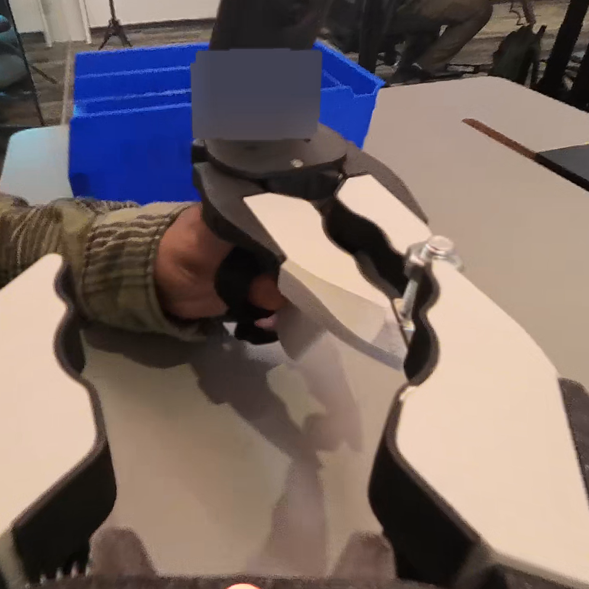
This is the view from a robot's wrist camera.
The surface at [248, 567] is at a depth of 8.6 inches.
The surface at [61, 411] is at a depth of 2.9 inches.
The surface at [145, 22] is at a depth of 174.2 inches.
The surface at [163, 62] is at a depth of 21.7 inches.
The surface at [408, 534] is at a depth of 2.9 inches.
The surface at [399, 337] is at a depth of 6.5 inches.
